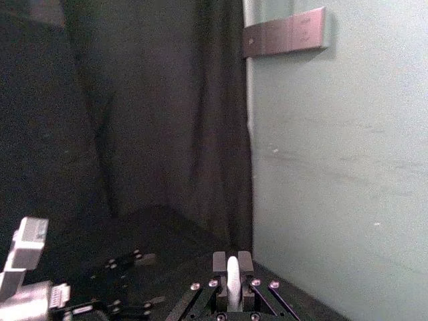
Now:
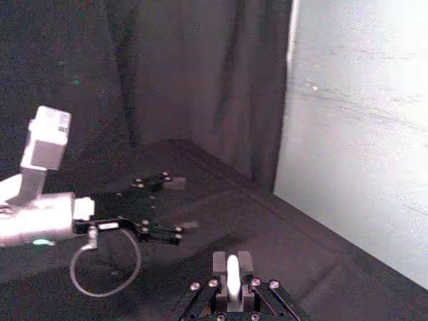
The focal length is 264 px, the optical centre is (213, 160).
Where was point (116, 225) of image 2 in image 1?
[90, 307]
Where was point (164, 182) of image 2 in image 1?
[135, 260]
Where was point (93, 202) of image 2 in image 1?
[69, 287]
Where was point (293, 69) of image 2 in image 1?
[255, 136]
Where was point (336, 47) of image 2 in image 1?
[287, 117]
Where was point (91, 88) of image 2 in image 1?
[72, 168]
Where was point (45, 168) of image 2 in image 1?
[24, 269]
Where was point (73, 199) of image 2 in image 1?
[51, 287]
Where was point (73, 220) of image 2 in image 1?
[49, 309]
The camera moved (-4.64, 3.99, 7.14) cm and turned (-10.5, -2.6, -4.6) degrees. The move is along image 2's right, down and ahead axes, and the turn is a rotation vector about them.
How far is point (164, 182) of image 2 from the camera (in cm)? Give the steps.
In image 1: (135, 260)
Lens distortion: small
With the camera's turn undone = (135, 260) rotated by (10.5, 2.6, 4.6) degrees = (146, 201)
Shift in y = 201 − 182 = 19 px
Pixels from centre = 201 − 160 = 41 px
Depth = (focal length × move down − pixels from centre × move ahead) / shift = (264 × 3.99 − 41 × 7.14) / 19 = (1053.36 − 292.74) / 19 = 760.62 / 19 = 40.0 cm
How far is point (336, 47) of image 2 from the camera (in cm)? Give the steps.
In image 1: (287, 117)
Lens distortion: small
With the camera's turn undone = (287, 117) rotated by (10.5, 2.6, 4.6) degrees = (309, 71)
Shift in x = 309 − 336 = -27 px
Pixels from centre = 309 − 213 = 96 px
Depth = (focal length × move right − pixels from centre × move ahead) / shift = (264 × (-4.64) − 96 × 7.14) / (-27) = (-1224.96 − 685.44) / (-27) = -1910.4 / (-27) = 70.8 cm
